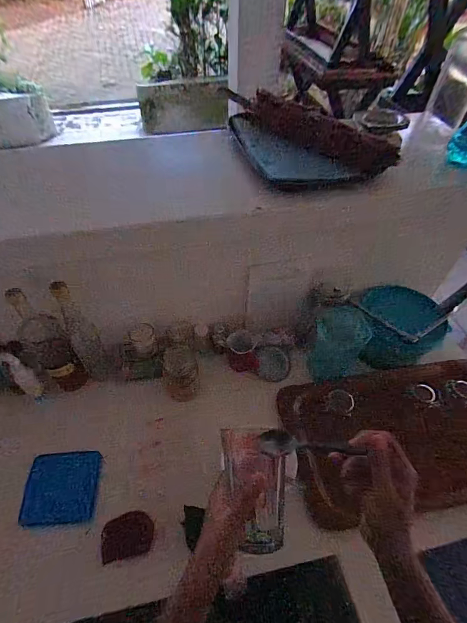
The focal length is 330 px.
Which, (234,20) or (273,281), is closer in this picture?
(273,281)

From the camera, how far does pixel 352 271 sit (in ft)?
2.518

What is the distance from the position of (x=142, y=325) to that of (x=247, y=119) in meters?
0.538

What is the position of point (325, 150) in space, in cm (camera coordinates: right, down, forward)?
(18.5, -31.3, 73.2)

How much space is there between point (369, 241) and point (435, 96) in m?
0.714

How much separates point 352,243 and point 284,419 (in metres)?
0.416

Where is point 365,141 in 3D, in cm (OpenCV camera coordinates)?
(25.1, -31.2, 69.4)

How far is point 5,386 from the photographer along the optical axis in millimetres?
682

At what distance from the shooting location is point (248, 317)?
81.5 centimetres

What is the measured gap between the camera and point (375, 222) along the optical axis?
73.3 centimetres

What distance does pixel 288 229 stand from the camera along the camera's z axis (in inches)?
31.16

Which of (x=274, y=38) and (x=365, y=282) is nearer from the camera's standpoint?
(x=365, y=282)

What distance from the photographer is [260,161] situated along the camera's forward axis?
780 millimetres

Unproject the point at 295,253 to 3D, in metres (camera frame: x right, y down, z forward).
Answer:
(0.143, -0.122, 0.794)

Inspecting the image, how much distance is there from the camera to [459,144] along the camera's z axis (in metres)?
0.740

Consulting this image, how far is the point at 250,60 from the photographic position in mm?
2293

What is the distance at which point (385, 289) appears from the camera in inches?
29.79

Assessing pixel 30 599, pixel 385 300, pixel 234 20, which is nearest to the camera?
pixel 30 599

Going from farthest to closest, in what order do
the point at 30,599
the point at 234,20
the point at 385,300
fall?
1. the point at 234,20
2. the point at 385,300
3. the point at 30,599

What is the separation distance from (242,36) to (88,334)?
2.263 m

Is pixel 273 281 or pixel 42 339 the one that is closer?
pixel 42 339

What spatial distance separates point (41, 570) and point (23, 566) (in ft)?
0.106

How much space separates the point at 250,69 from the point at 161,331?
86.09 inches
